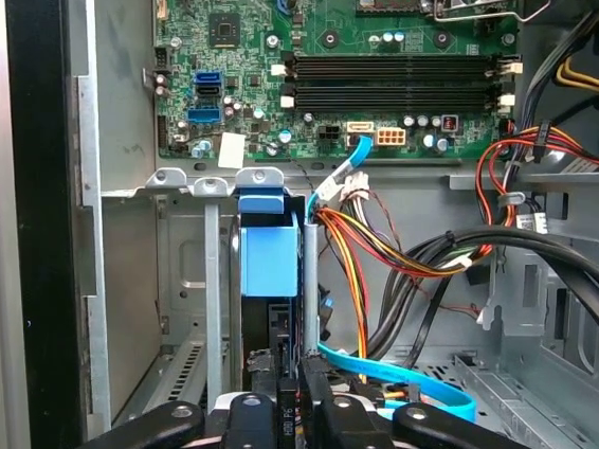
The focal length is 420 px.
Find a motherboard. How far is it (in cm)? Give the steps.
Pixel: (298, 55)
Endpoints: (156, 59), (520, 59)
Size in pixels = 520 − 156 = 364 px
True size ≈ 23.9 cm
Depth = focal length × true size / size in pixels = 420 × 23.9 / 364 = 27.6 cm
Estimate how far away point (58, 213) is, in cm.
14.1
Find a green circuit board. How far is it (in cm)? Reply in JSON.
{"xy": [216, 23], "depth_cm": 28.7}
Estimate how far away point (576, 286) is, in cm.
20.0
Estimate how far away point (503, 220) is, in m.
0.273
